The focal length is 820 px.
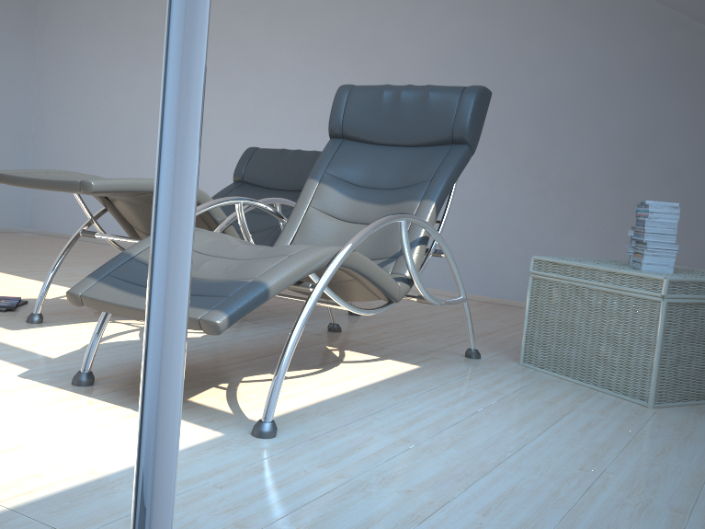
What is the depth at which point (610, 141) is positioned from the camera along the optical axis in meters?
5.64

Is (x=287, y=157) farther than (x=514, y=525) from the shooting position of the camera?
Yes

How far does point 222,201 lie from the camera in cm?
329

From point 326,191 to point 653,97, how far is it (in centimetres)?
289

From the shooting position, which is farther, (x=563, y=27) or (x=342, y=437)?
(x=563, y=27)

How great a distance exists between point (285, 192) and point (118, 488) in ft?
9.68

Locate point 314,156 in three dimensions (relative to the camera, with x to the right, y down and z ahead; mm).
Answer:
(-219, -622, 4708)

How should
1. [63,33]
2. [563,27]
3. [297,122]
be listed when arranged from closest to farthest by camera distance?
[563,27] < [297,122] < [63,33]

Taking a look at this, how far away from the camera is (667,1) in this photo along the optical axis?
521 centimetres

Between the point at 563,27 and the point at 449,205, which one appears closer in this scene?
the point at 449,205

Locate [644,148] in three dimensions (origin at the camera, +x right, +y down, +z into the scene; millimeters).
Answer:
(1946, -773, 5535)

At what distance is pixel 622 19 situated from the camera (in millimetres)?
5571

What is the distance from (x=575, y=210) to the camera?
577 cm

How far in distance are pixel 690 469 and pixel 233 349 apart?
1891 millimetres

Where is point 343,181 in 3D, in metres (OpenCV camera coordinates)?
(-0.04, -0.38, 3.71)

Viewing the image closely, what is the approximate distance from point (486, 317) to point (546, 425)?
249cm

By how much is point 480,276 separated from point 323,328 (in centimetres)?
214

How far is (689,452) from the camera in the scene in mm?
2661

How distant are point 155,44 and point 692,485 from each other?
6516 mm

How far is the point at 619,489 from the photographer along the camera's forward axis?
87.9 inches

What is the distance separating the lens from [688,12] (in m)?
5.18

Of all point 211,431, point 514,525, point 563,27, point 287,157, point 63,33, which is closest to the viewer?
point 514,525

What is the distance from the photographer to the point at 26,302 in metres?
4.20
